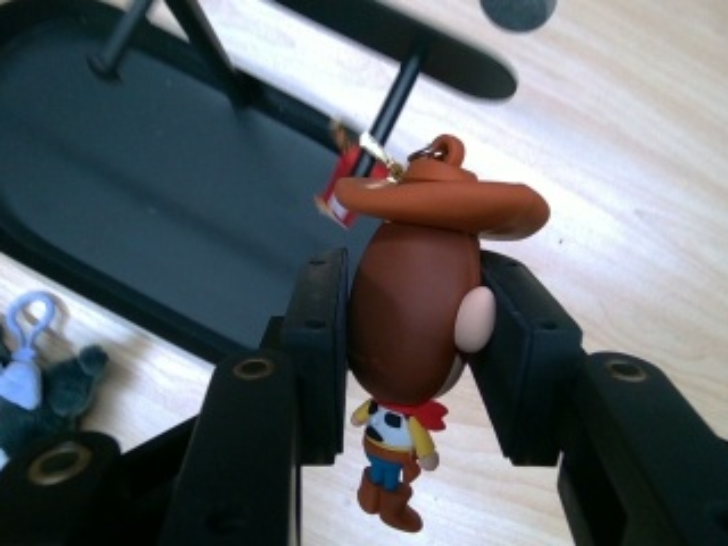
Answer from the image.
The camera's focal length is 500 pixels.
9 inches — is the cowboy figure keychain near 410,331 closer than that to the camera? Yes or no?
Yes
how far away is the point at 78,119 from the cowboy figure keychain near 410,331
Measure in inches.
Best guess: 11.8 inches.
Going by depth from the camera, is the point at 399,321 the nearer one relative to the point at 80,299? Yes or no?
Yes
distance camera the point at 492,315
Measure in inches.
About 3.5 inches from the camera.
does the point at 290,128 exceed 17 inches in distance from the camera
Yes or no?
No
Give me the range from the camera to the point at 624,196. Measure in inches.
It's roughly 12.2 inches from the lens.
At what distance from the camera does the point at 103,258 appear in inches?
Looks like 11.9 inches.
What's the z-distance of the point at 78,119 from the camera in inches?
The depth is 11.9 inches.
